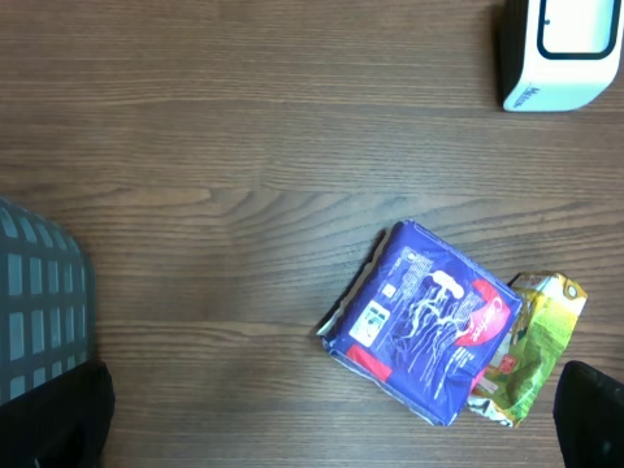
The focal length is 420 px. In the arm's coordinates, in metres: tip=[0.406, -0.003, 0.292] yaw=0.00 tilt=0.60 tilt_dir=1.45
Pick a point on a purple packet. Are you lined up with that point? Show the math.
Purple packet: at (412, 332)
Where the gripper would land if it went straight down: (300, 315)
Error right in the picture ≈ 0.088 m
Error up in the picture ≈ -0.010 m
Picture right, in the arm's axes = (cos(yaw), sin(yaw)) = (cos(0.00), sin(0.00)) = (1.000, 0.000)
Picture up, in the arm's axes = (-sin(yaw), cos(yaw)) = (0.000, 1.000)
Move = error right × picture right + error up × picture up = 0.088 × (1.000, 0.000) + (-0.010) × (0.000, 1.000) = (0.088, -0.010) m
New position = tip + move = (0.406, -0.003) + (0.088, -0.010) = (0.494, -0.013) m
Length of the move = √(0.088² + (-0.010)²) = 0.089 m
Lined up (within 0.02 m)? 0.089 ≥ 0.02, so no
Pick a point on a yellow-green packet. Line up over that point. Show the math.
Yellow-green packet: at (502, 397)
Where the gripper would land if it went straight down: (300, 315)
Error right in the picture ≈ 0.164 m
Error up in the picture ≈ -0.062 m
Picture right, in the arm's axes = (cos(yaw), sin(yaw)) = (cos(0.00), sin(0.00)) = (1.000, 0.000)
Picture up, in the arm's axes = (-sin(yaw), cos(yaw)) = (0.000, 1.000)
Move = error right × picture right + error up × picture up = 0.164 × (1.000, 0.000) + (-0.062) × (0.000, 1.000) = (0.164, -0.062) m
New position = tip + move = (0.406, -0.003) + (0.164, -0.062) = (0.570, -0.065) m
Length of the move = √(0.164² + (-0.062)²) = 0.175 m
Lined up to begin with (within 0.02 m)? 0.175 ≥ 0.02, so no
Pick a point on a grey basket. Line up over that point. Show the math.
Grey basket: at (0, 265)
Where the gripper would land if it went straight down: (300, 315)
Error right in the picture ≈ -0.169 m
Error up in the picture ≈ 0.034 m
Picture right, in the arm's axes = (cos(yaw), sin(yaw)) = (cos(0.00), sin(0.00)) = (1.000, 0.000)
Picture up, in the arm's axes = (-sin(yaw), cos(yaw)) = (0.000, 1.000)
Move = error right × picture right + error up × picture up = -0.169 × (1.000, 0.000) + 0.034 × (0.000, 1.000) = (-0.169, 0.034) m
New position = tip + move = (0.406, -0.003) + (-0.169, 0.034) = (0.237, 0.031) m
Length of the move = √((-0.169)² + 0.034²) = 0.172 m
Lined up to begin with (within 0.02 m)? 0.172 ≥ 0.02, so no
